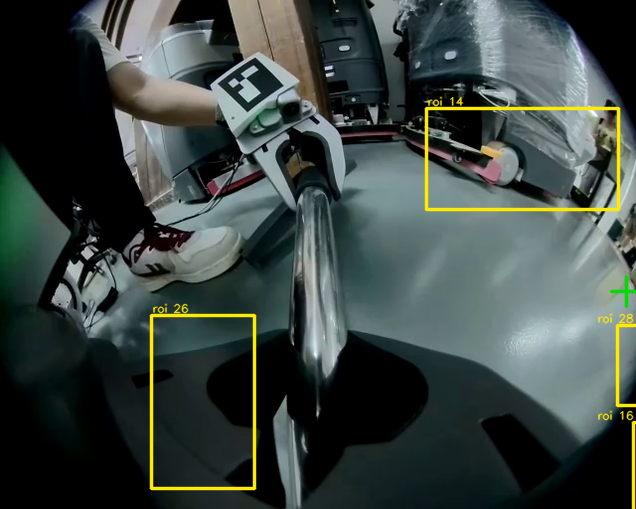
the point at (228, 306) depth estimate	7 in
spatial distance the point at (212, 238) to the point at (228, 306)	4 in
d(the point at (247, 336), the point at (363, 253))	7 in
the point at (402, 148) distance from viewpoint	23 in
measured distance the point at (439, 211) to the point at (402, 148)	23 in
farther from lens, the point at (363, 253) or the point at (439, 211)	the point at (439, 211)
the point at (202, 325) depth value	6 in
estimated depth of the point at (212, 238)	8 in
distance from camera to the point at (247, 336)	6 in
